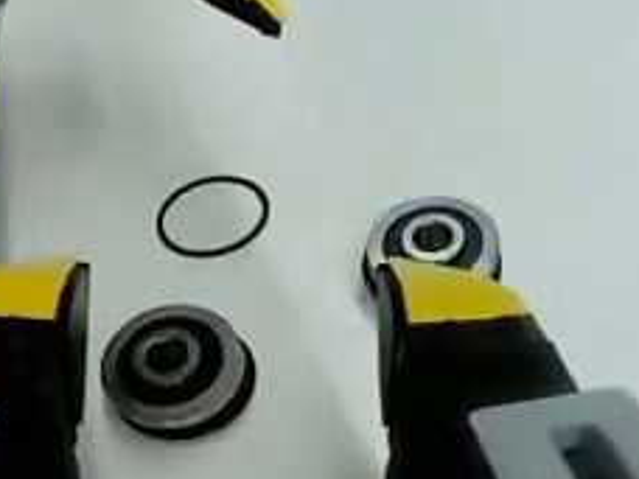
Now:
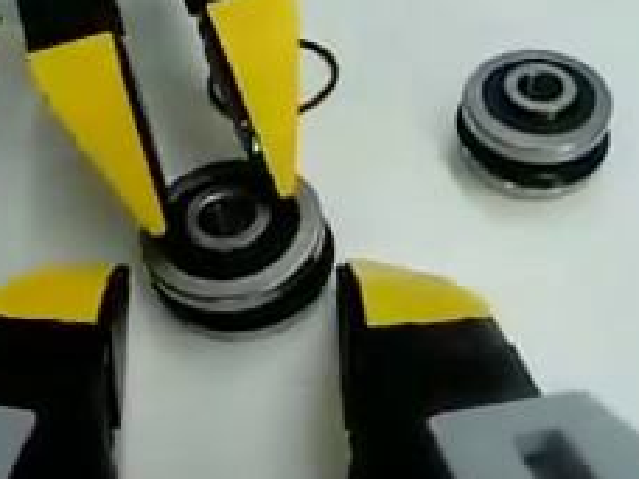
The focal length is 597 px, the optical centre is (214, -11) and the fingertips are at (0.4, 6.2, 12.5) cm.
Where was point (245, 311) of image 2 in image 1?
[188, 426]
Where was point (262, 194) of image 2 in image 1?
[196, 334]
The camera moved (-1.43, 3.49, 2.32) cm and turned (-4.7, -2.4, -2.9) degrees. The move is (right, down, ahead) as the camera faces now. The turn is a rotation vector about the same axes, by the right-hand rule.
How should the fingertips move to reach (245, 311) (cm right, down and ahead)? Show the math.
Match in image 1: (188, 426)
Lens distortion: too large to triangulate
Depth by eye ≈ 11.1 cm
Right of the camera ≈ 0.7 cm
Down from the camera ≈ 6.7 cm
From the fingertips = (right, down, depth) − fingertips = (0.7, 6.7, 11.1) − (0.4, 6.2, 12.5) = (0.3, 0.5, -1.4) cm
Is that point where the fingertips would close? yes
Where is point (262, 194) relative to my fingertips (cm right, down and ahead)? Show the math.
Match in image 1: (196, 334)
Lens distortion: too large to triangulate
Depth by eye ≈ 13.0 cm
Right of the camera ≈ 1.1 cm
Down from the camera ≈ 4.7 cm
From the fingertips = (right, down, depth) − fingertips = (1.1, 4.7, 13.0) − (0.4, 6.2, 12.5) = (0.7, -1.5, 0.5) cm
Is that point where the fingertips would close? maybe
